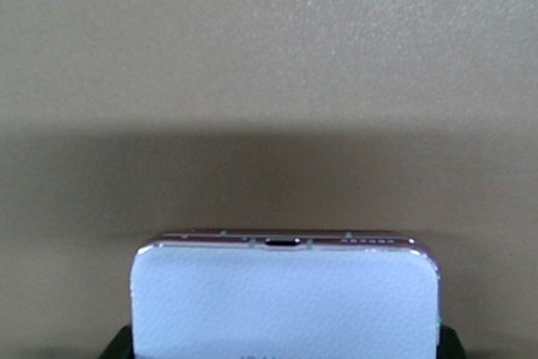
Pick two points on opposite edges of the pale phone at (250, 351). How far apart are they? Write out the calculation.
Actual span ≈ 7.0 cm
Edge pixels: (134, 351), (435, 351)
Span in pixels = 435 - 134 = 301 px
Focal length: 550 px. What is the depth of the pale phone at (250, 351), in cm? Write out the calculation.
Distance from the camera = focal length · actual span / span in pixels = 550 · 7.0 / 301 = 12.8 cm
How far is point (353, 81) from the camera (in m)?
0.14
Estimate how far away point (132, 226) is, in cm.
14.4
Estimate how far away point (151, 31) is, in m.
0.14
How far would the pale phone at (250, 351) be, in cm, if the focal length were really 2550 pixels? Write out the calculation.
Distance from the camera = focal length · actual span / span in pixels = 2550 · 7.0 / 301 = 59.3 cm
